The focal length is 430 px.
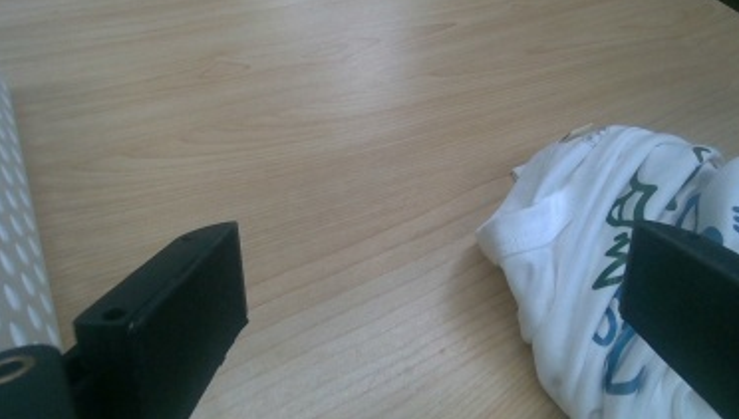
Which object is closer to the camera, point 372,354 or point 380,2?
point 372,354

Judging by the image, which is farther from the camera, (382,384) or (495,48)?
(495,48)

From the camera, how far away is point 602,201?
0.17 metres

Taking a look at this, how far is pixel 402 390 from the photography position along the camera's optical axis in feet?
0.58

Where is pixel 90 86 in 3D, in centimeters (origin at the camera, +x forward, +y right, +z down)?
(25.8, -16.4, -7.2)

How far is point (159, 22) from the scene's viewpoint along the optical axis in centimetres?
30.1

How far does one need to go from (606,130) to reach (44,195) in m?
0.27

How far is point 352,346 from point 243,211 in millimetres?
88

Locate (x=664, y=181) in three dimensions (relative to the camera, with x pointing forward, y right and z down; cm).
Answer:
(16.9, 12.0, -1.1)

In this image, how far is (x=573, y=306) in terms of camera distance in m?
0.16

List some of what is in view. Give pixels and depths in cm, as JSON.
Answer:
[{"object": "garment", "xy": [602, 235], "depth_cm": 17.0}]

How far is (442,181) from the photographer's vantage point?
246 mm

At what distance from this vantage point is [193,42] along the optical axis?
29.2 cm

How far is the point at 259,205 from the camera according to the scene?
0.22m

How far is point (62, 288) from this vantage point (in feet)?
0.61

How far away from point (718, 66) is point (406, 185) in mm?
330

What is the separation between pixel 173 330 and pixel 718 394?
0.292ft

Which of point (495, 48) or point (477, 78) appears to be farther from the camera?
point (495, 48)
